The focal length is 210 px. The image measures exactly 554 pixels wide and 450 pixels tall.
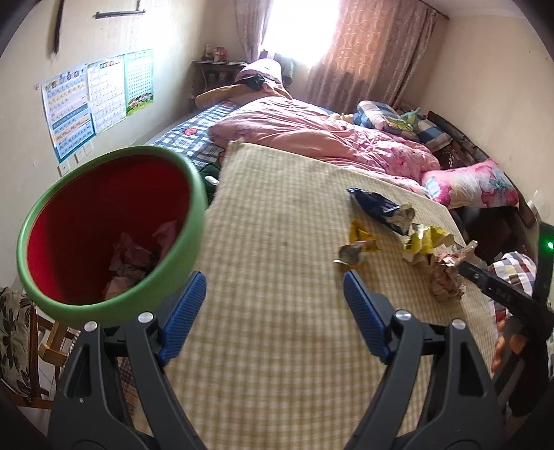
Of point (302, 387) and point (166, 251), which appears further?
point (166, 251)

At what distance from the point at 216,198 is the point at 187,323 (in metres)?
0.213

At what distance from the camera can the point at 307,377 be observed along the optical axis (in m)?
0.147

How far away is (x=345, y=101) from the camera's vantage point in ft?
7.600

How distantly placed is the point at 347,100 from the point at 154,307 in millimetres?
2836

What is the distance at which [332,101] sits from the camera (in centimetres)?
234.5

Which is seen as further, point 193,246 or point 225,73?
point 225,73

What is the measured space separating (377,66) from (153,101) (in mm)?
2534

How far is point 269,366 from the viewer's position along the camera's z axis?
14.9 centimetres

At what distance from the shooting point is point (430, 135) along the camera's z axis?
1.437 meters

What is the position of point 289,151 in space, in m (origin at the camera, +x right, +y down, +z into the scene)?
(0.062, -0.283, 0.886)

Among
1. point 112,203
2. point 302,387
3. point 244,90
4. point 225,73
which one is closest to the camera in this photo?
point 302,387

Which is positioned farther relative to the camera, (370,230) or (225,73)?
(225,73)

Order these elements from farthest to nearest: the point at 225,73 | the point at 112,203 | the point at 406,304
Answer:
the point at 225,73
the point at 112,203
the point at 406,304

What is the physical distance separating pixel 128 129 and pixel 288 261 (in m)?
1.946

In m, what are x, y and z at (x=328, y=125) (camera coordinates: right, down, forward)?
(0.311, -0.543, 1.154)

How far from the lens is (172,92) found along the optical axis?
72.94 inches

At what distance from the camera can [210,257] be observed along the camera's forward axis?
212mm

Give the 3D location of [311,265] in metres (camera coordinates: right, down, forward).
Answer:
(0.041, 0.055, 0.235)

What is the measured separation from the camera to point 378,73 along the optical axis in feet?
6.416

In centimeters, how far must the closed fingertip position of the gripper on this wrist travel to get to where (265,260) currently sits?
9.7

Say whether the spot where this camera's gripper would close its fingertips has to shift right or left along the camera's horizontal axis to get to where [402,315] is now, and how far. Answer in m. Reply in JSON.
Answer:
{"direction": "right", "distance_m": 0.051}

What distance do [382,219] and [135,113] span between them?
6.683 feet

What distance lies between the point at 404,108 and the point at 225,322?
9.637 feet

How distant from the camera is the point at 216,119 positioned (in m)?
1.216

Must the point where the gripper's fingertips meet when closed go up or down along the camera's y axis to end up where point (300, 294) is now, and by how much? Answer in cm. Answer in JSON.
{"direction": "down", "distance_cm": 4.3}

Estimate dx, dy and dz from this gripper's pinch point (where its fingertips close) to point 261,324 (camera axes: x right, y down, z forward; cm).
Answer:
(-1.2, 6.2, 4.5)
